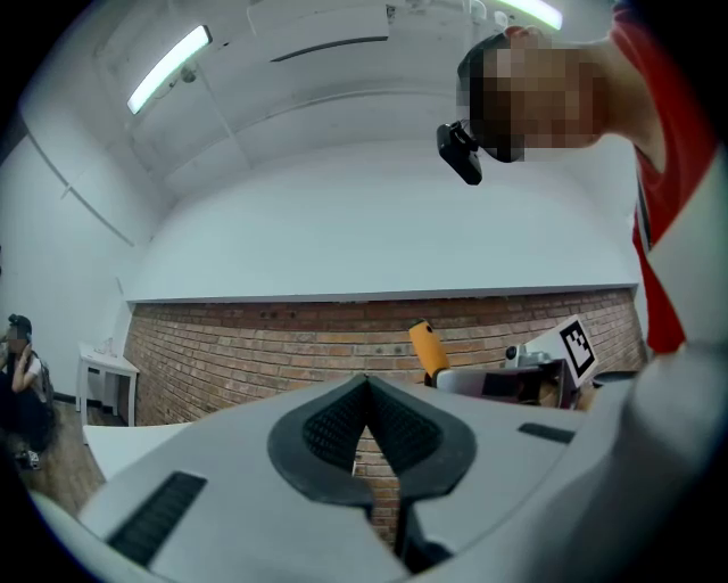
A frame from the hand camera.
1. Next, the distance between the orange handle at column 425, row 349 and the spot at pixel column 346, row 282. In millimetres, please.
620 mm
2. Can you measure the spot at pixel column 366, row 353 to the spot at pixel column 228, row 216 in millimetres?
1530 mm
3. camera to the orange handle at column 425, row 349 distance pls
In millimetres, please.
159 mm
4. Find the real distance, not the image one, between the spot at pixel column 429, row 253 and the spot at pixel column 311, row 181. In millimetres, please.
1078 mm
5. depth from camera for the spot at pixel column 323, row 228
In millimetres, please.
928 mm
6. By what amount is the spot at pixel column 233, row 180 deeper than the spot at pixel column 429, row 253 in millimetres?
737 mm
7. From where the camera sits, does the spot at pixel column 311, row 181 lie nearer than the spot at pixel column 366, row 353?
no
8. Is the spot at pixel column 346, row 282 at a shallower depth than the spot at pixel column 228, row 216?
yes
